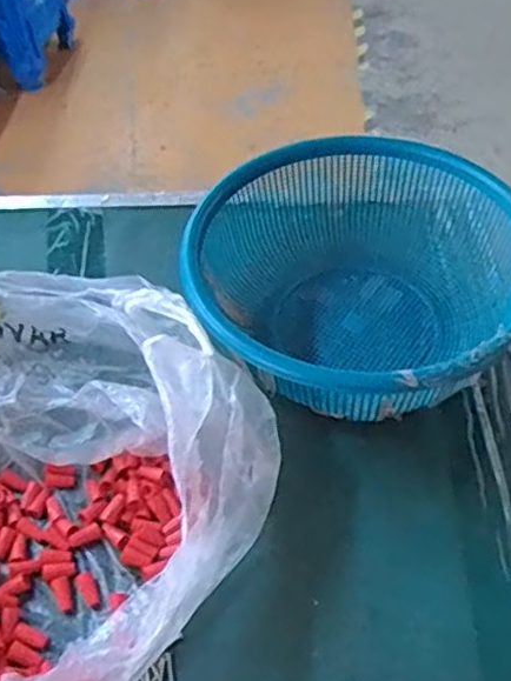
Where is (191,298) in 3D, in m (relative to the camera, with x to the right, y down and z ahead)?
(-0.050, -0.033, 0.557)

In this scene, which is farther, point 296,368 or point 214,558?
point 296,368

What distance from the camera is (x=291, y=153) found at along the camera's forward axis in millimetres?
639

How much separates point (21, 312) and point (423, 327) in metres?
0.357

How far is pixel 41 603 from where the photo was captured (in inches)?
19.77

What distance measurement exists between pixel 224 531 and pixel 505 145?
2.045m

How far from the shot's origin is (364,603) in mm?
493

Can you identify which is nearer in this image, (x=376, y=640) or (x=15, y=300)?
(x=376, y=640)

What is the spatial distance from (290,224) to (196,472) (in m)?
0.298

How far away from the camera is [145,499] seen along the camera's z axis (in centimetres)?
53.7

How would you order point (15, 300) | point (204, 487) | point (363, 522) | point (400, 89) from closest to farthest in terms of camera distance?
point (204, 487), point (363, 522), point (15, 300), point (400, 89)

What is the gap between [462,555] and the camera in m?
0.515

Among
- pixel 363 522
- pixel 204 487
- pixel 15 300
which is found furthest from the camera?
pixel 15 300

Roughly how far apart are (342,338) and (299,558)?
20.8cm

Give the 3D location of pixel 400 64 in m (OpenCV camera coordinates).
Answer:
(0.515, -0.979, 2.496)

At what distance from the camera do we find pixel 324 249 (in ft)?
2.318

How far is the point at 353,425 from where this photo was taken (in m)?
0.578

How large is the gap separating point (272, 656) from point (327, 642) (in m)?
0.038

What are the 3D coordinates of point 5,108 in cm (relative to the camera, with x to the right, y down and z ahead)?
(-86.3, -80.0, 243.6)

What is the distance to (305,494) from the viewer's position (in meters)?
0.539

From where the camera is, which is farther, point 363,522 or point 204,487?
point 363,522

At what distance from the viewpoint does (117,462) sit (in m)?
0.555

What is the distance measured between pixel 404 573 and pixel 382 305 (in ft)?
0.847
